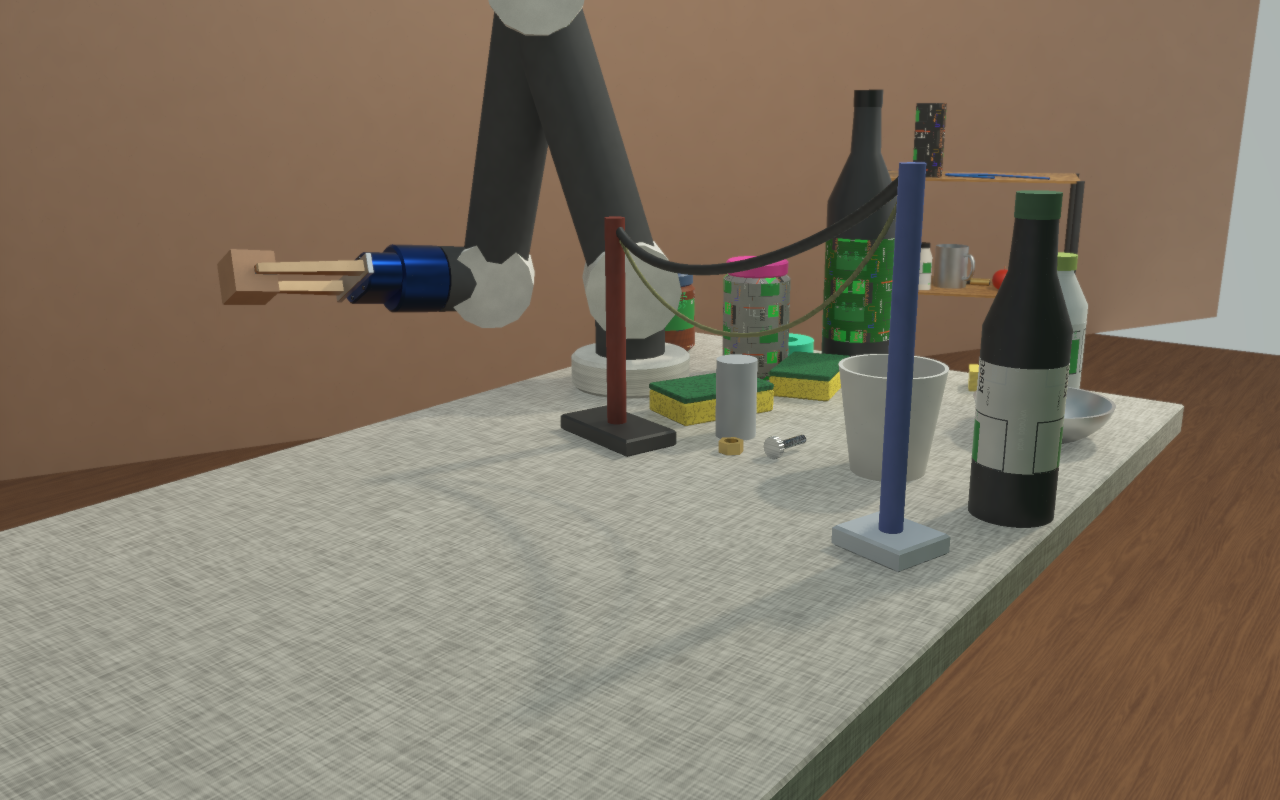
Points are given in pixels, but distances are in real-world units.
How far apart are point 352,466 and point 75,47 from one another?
286.5 centimetres

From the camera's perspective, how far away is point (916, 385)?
82.9 centimetres

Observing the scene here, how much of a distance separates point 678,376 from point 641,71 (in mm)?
3068

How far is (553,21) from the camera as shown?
1011mm

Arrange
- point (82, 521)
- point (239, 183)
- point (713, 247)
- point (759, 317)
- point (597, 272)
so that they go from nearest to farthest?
point (82, 521) < point (597, 272) < point (759, 317) < point (239, 183) < point (713, 247)

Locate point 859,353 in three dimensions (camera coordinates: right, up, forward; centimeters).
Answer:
(23.6, 5.0, 117.1)

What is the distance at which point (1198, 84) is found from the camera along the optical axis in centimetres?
524.4

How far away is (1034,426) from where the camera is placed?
74.8cm

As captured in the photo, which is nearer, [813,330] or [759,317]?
[759,317]

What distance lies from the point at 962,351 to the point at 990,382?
4391mm

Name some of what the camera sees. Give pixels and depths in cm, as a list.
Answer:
- sponge (807, 376): 109.0 cm
- bottle (1023, 376): 74.1 cm

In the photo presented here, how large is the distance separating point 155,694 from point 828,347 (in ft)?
2.642

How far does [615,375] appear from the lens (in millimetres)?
955

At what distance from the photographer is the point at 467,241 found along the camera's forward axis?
1212 millimetres

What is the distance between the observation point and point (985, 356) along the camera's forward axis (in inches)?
29.92

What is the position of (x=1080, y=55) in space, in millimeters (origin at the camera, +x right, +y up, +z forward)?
(1968, 1539, 4869)

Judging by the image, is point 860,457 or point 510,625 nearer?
point 510,625

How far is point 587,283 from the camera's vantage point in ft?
3.546
